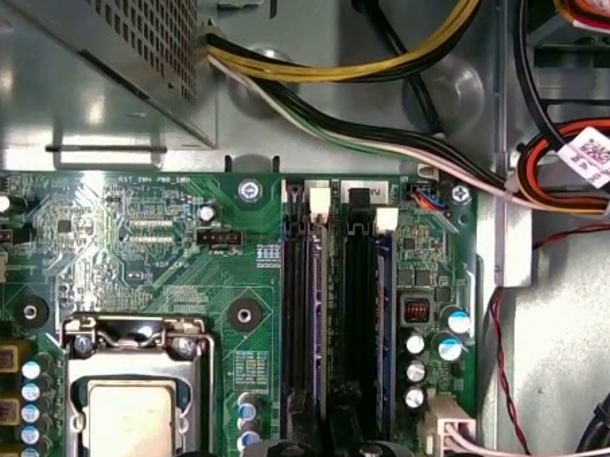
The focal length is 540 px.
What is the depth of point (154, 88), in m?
0.11
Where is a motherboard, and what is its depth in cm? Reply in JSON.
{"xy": [69, 329], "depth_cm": 18.3}
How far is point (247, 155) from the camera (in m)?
0.19
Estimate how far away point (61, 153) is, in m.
0.19
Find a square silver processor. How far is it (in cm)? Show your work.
Position in the image: (129, 430)
Edge pixels: (85, 426), (175, 428)
Size in pixels = sqrt((175 - 85)**2 + (428 - 426)**2) = 90 px
Actual size ~ 3.1 cm
Depth = focal length * actual size / size in pixels = 540 * 3.1 / 90 = 18.6 cm
